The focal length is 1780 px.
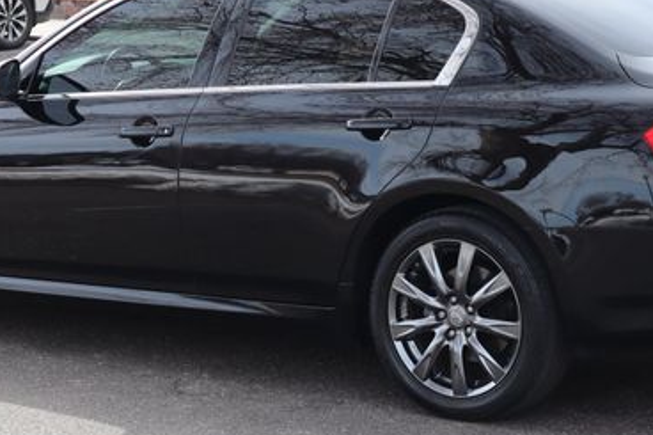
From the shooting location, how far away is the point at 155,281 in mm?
6674

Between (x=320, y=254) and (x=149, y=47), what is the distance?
1168 millimetres

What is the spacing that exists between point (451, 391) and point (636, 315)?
715mm

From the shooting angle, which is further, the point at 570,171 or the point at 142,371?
the point at 142,371

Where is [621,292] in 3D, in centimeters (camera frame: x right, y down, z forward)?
(94, 24, 566)

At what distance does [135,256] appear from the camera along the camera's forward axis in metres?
6.69

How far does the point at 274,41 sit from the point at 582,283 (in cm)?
156

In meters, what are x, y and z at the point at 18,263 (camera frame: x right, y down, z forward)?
(-1.21, 0.18, 7.04)

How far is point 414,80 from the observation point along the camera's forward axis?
6119 mm

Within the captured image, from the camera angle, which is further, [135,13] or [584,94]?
[135,13]

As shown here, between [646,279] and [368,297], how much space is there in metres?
1.09

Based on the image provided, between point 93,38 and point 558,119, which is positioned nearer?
point 558,119

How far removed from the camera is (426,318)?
6030 mm

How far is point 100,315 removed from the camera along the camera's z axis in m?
7.71

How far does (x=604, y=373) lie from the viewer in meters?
6.60

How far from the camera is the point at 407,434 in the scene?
5900 millimetres

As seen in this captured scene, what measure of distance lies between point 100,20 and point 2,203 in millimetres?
812

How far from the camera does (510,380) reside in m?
5.85

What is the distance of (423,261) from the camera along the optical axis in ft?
19.7

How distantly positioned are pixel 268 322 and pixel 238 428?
900mm

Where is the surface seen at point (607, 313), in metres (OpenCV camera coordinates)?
(0.90, 0.31, 5.69)
